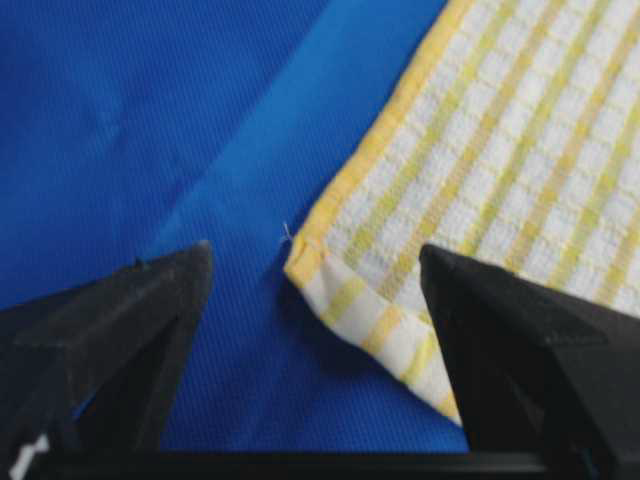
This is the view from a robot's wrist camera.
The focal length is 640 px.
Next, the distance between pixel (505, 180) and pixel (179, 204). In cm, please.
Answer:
Roughly 9.9 cm in a straight line.
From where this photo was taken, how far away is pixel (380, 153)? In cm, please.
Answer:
That's 19.5 cm.
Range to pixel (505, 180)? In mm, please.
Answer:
Pixel (505, 180) sits about 193 mm away.
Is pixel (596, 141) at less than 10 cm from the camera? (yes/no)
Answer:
no
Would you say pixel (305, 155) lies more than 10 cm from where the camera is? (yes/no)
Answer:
yes
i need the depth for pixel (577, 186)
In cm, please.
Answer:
About 19.3 cm from the camera.
